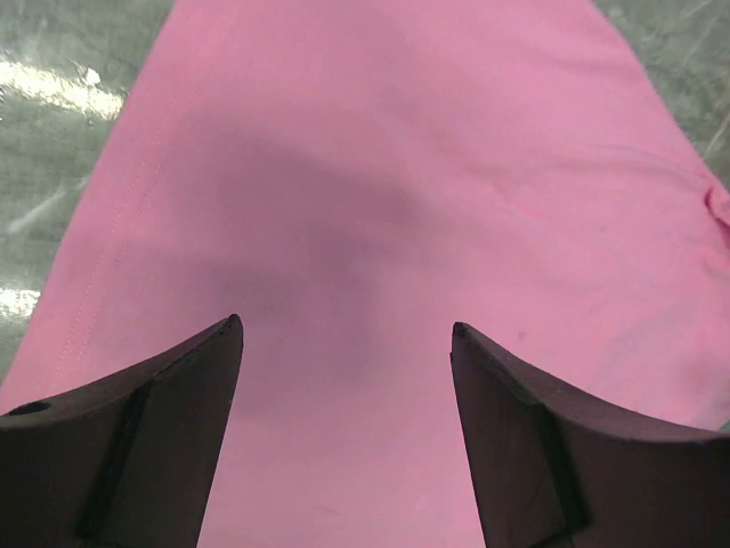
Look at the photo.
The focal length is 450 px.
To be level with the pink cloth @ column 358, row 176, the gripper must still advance 10 centimetres.
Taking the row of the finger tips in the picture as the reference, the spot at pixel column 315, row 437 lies below it.
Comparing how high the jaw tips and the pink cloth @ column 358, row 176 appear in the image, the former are lower.
